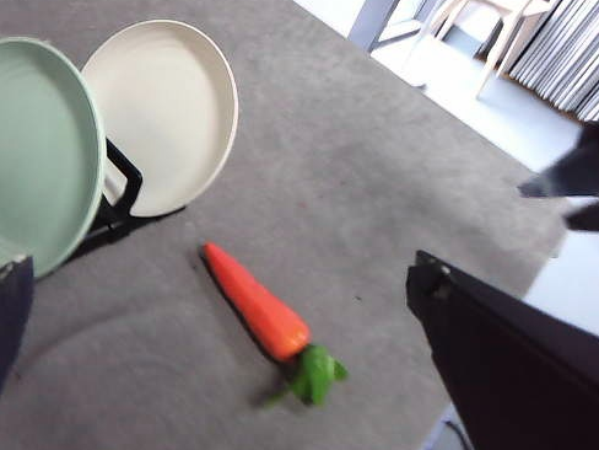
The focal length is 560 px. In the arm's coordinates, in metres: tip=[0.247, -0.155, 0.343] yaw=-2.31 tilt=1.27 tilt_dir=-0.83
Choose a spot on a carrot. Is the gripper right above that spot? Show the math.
Carrot: pixel (281, 331)
Going straight down, the gripper lands: below the picture
Error right in the picture: about 0.133 m
Error up in the picture: about 0.196 m
Picture right, in the arm's axes = (cos(yaw), sin(yaw)) = (cos(-2.31), sin(-2.31)) = (-0.674, -0.739)
Picture up, in the arm's axes = (-sin(yaw), cos(yaw)) = (0.739, -0.674)
Move = error right * picture right + error up * picture up = 0.133 * (-0.674, -0.739) + 0.196 * (0.739, -0.674) = (0.055, -0.230) m
New position = tip + move = (0.247, -0.155) + (0.055, -0.230) = (0.302, -0.385) m
Distance to move = sqrt(0.055^2 + (-0.230)^2) = 0.236 m
Lined up (within 0.02 m)? 0.236 >= 0.02, so no
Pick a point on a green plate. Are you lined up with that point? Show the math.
Green plate: pixel (16, 133)
Going straight down, the gripper lands: below the picture
Error right in the picture: about -0.124 m
Error up in the picture: about 0.316 m
Picture right, in the arm's axes = (cos(yaw), sin(yaw)) = (cos(-2.31), sin(-2.31)) = (-0.674, -0.739)
Picture up, in the arm's axes = (-sin(yaw), cos(yaw)) = (0.739, -0.674)
Move = error right * picture right + error up * picture up = -0.124 * (-0.674, -0.739) + 0.316 * (0.739, -0.674) = (0.317, -0.121) m
New position = tip + move = (0.247, -0.155) + (0.317, -0.121) = (0.564, -0.276) m
Distance to move = sqrt(0.317^2 + (-0.121)^2) = 0.339 m
Lined up (within 0.02 m)? 0.339 >= 0.02, so no
